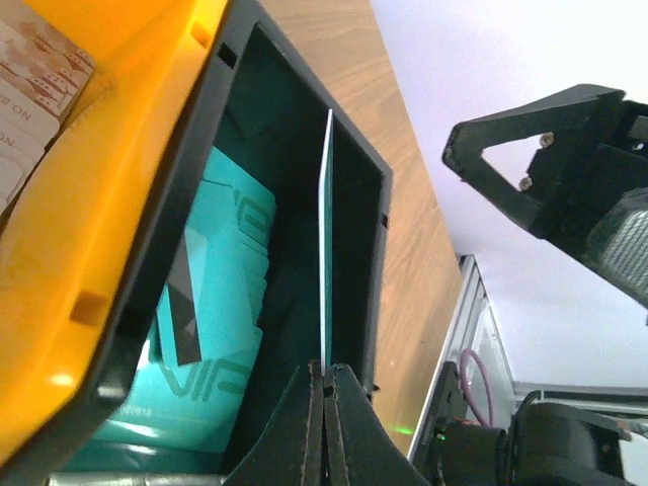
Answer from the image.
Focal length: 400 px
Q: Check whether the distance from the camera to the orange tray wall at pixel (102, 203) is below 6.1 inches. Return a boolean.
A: true
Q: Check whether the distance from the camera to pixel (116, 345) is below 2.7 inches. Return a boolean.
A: false
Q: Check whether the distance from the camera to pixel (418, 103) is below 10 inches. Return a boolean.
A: false
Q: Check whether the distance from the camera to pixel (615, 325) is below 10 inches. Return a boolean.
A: false
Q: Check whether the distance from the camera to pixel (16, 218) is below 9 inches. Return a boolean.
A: true
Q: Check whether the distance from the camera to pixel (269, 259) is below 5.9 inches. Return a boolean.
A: false
